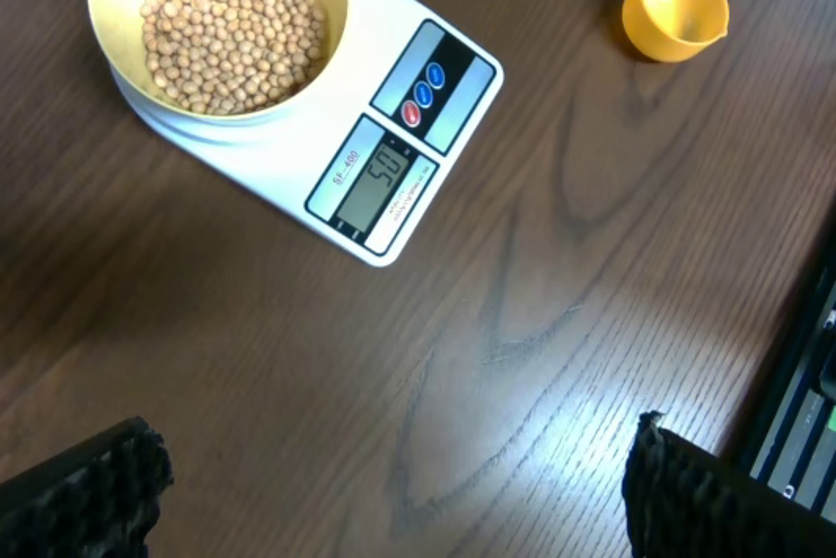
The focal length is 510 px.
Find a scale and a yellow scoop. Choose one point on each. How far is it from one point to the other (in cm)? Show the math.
Scale: pixel (344, 157), depth ≈ 29.8 cm
Yellow scoop: pixel (673, 21), depth ≈ 33.8 cm
Difference across the image ≈ 23.7 cm
Depth difference = 33.8 - 29.8 = 4.0 cm
Straight-line distance = sqrt(difference across the image^2 + depth difference^2) = sqrt(23.7^2 + 4.0^2) = 24.0 cm
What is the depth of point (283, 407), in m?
0.303
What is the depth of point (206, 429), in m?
0.297
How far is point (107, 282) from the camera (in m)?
0.299
